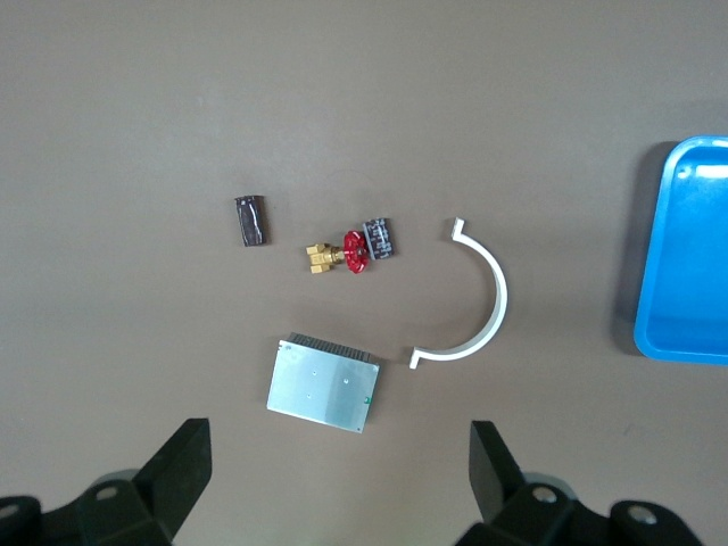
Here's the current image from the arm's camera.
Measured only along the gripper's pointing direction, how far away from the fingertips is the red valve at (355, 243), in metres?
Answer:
0.369 m
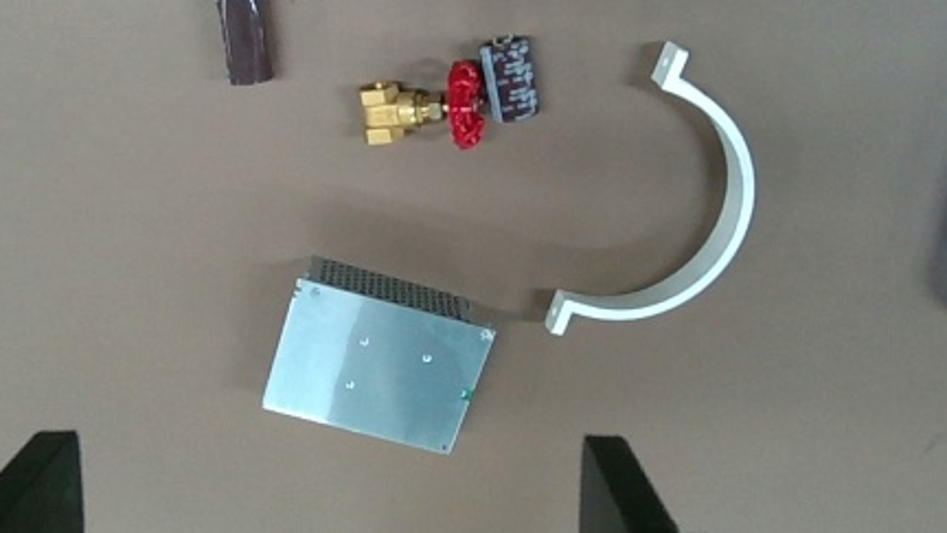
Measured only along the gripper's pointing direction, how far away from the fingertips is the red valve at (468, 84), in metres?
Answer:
0.335 m
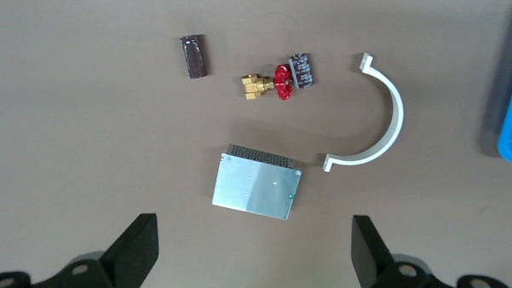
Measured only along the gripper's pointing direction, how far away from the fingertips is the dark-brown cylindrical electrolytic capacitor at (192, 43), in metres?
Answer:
0.328 m
